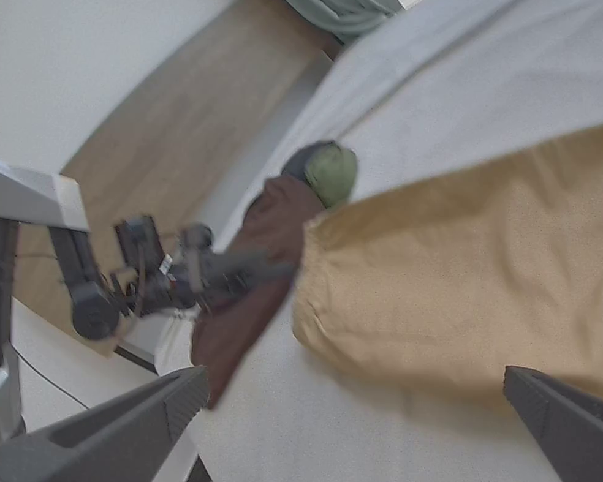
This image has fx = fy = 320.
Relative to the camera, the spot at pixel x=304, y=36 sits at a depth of 118.5 cm.
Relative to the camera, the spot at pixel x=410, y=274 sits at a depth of 28.3 cm.
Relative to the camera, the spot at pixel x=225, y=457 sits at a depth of 37.8 cm.
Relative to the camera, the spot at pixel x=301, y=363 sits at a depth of 36.8 cm.
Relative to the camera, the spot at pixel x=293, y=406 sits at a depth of 33.7 cm.
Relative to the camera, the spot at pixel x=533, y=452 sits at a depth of 14.2 cm.
